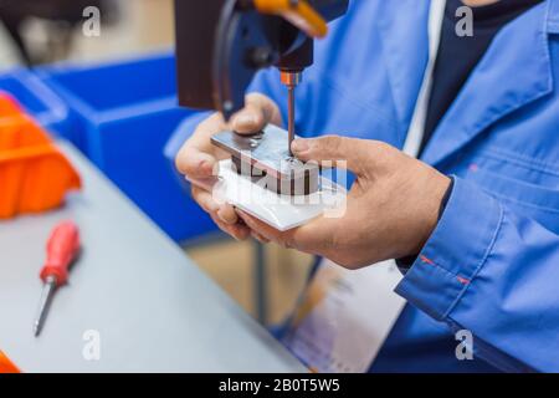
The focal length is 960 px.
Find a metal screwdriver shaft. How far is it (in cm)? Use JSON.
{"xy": [291, 111], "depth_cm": 94.0}
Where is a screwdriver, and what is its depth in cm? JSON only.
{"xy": [56, 265], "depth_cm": 109.9}
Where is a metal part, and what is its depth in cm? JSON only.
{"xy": [270, 161], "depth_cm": 94.2}
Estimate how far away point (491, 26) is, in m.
1.112
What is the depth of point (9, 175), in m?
1.242
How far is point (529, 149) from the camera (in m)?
1.069
